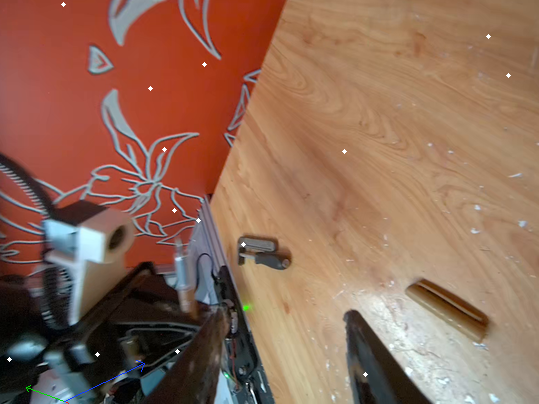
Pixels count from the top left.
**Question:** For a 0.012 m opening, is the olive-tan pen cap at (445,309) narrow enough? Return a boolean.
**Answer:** false

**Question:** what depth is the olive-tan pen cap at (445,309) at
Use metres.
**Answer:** 0.190 m

